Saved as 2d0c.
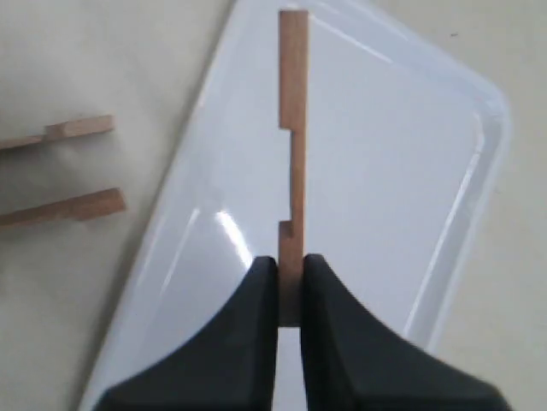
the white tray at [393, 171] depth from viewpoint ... 251 millimeters
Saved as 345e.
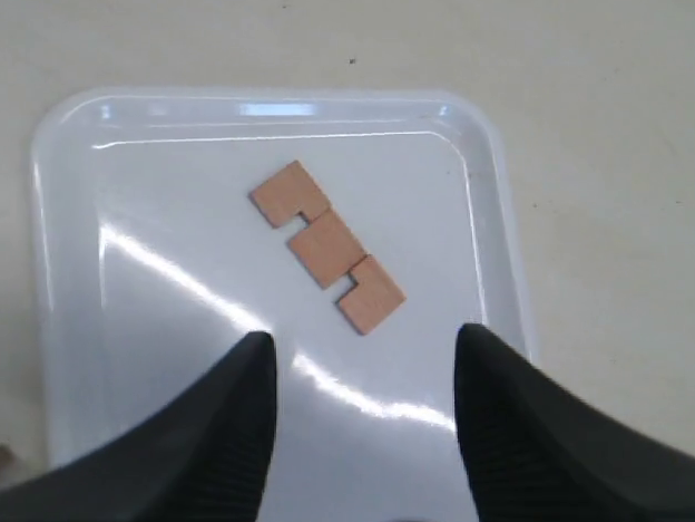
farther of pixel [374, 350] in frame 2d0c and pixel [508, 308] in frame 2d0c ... pixel [508, 308] in frame 2d0c
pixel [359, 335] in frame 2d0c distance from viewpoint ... 75 millimeters
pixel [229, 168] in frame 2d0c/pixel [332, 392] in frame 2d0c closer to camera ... pixel [332, 392] in frame 2d0c
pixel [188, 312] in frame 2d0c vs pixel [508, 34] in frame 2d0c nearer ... pixel [188, 312] in frame 2d0c
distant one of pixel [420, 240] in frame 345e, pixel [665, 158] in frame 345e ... pixel [665, 158] in frame 345e
